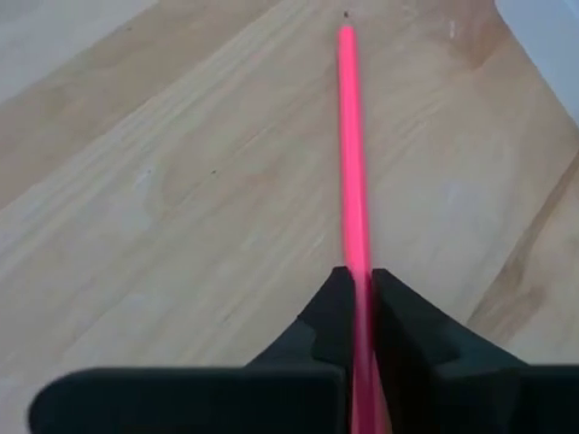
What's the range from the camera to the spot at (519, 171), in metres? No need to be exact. 0.10 m.
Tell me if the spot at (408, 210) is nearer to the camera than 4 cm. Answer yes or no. no
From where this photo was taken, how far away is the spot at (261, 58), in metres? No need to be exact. The spot at (261, 58) sits about 0.14 m away.
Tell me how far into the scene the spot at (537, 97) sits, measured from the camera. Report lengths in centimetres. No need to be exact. Somewhere near 11 cm.
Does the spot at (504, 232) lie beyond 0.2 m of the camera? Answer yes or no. no
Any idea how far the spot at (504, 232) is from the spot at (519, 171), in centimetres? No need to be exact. About 2 cm, straight-line.
